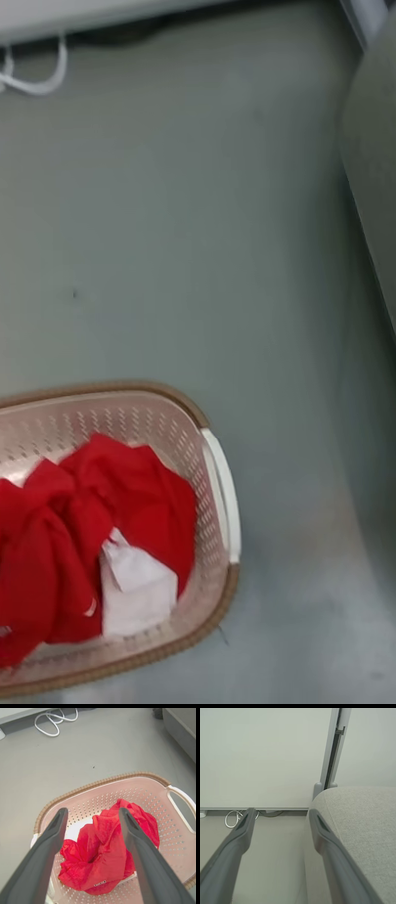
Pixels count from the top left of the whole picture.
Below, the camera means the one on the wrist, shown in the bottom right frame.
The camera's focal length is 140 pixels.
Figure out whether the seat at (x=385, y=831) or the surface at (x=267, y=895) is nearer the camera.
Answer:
The seat at (x=385, y=831)
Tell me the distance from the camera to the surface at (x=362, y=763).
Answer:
68.5 centimetres
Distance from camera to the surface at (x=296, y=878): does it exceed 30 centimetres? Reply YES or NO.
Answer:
YES
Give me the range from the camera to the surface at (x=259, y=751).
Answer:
60.1 centimetres
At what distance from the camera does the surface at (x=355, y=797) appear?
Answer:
37.4 centimetres
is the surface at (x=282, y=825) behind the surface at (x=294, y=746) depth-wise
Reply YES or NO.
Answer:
YES
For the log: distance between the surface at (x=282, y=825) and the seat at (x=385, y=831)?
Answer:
58.2 centimetres
